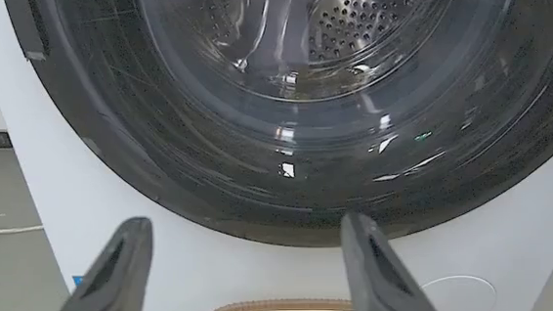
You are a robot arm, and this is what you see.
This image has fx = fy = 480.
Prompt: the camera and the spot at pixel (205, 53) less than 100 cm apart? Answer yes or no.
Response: yes

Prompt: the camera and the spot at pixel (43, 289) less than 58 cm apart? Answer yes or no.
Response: no

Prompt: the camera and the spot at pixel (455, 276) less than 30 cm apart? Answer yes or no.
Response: no

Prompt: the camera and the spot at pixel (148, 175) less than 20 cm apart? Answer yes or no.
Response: no

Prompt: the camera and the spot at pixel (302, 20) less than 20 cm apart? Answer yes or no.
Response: no

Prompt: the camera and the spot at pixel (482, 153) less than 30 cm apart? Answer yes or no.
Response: no

